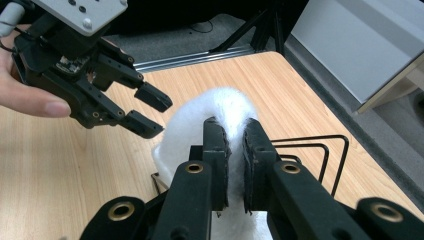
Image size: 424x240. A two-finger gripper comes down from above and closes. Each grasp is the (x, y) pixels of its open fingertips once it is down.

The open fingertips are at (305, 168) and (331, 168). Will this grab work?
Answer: Yes

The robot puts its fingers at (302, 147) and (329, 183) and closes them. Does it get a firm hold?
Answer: Yes

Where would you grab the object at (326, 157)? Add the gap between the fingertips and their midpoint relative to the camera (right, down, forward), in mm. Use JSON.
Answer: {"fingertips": [[305, 168], [328, 163]], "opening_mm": 34, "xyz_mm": [127, 56, 259]}

